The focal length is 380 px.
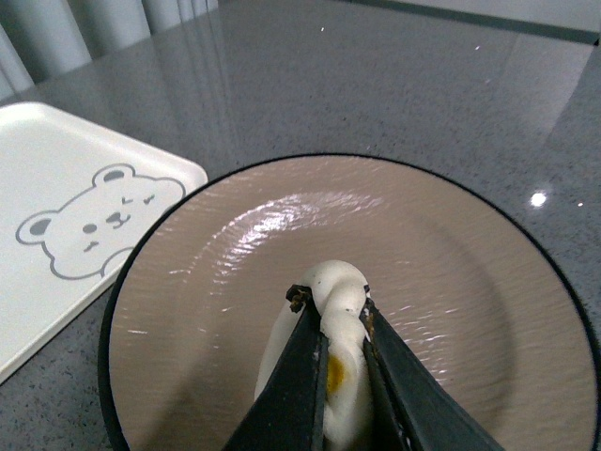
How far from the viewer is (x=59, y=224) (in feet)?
0.946

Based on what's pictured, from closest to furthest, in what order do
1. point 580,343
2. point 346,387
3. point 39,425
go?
point 346,387 < point 580,343 < point 39,425

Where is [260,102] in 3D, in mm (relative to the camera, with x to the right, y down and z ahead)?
(-45, -145, 422)

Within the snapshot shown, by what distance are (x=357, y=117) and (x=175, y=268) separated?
26.8 cm

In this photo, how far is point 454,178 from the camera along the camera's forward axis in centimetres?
31.7

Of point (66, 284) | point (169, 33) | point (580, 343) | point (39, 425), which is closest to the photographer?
point (580, 343)

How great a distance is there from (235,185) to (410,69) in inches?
13.75

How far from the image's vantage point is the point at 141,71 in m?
0.501

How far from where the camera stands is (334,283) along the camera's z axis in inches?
3.65

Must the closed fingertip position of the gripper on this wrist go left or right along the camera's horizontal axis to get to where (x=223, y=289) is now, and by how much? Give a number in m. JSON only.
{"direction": "left", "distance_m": 0.051}

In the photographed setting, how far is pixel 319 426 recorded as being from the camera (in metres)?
0.060

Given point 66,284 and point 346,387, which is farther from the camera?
point 66,284

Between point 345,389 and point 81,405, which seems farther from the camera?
point 81,405

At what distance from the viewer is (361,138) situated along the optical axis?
0.363 m

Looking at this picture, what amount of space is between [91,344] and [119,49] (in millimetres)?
500

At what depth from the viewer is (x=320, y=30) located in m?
0.600

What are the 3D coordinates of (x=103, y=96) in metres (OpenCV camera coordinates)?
(-0.238, -0.163, 0.451)

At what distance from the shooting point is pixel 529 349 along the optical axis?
0.547 feet

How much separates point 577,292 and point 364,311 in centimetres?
21.1

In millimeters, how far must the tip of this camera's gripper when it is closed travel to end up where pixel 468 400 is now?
104

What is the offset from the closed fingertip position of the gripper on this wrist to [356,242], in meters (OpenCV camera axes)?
(0.026, -0.014, 0.134)

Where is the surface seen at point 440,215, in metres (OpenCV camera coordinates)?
(0.086, -0.009, 0.229)

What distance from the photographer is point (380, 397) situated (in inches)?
2.63

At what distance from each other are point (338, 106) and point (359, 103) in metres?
0.024

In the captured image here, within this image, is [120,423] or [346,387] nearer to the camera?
[346,387]

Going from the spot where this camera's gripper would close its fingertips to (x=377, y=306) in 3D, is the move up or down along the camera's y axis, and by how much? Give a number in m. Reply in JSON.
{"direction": "down", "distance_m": 0.019}

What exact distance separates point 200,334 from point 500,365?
5.58 inches
